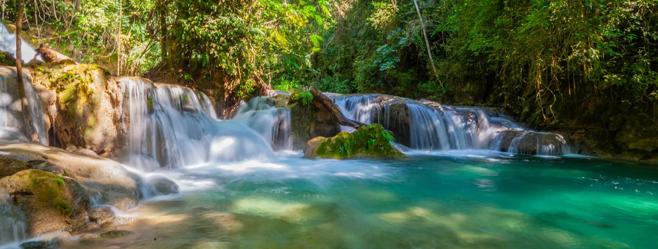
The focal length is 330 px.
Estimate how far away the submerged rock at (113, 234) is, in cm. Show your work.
Opposite edges: (99, 235), (131, 232)
Physical size ≈ 25.9 cm
Size in pixels = √((131 − 99)² + (235 − 232)²) = 32 px
Depth = focal length × physical size / size in pixels = 330 × 25.9 / 32 = 267.1 cm
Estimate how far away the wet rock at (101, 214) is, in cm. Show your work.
Opposite edges: (89, 218), (113, 211)
Physical size ≈ 22.4 cm
Size in pixels = √((113 − 89)² + (218 − 211)²) = 25 px
Depth = focal length × physical size / size in pixels = 330 × 22.4 / 25 = 295.7 cm
